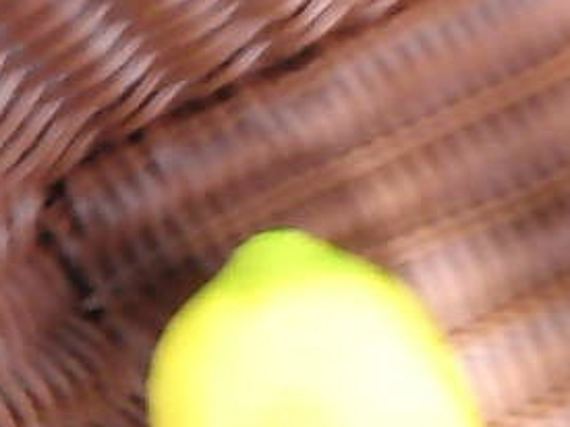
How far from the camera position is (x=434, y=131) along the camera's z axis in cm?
21.1

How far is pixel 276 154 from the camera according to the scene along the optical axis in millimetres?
213

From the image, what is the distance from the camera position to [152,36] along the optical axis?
20.0 cm

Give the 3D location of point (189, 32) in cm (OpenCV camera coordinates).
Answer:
(-1.9, -3.7, 20.3)

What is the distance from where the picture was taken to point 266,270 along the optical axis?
0.16m

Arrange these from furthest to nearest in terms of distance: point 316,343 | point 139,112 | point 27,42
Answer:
point 139,112, point 27,42, point 316,343

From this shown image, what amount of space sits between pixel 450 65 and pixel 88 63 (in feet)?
0.25

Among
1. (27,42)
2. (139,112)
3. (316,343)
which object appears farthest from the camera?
(139,112)

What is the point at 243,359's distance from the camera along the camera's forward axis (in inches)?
6.05

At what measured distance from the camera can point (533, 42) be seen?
214 mm

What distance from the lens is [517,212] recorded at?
0.21m

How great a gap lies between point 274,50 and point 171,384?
3.38 inches

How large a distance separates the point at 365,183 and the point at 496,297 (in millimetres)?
38

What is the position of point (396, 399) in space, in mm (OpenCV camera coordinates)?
(18, 30, 149)

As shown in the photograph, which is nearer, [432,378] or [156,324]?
[432,378]

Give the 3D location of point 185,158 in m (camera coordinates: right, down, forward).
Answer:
(-0.021, -0.012, 0.214)

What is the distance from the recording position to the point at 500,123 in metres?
0.21

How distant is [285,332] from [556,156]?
0.290 ft

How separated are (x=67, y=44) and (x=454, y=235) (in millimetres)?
87

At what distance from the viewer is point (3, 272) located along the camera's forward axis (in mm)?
189

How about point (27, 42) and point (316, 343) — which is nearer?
point (316, 343)
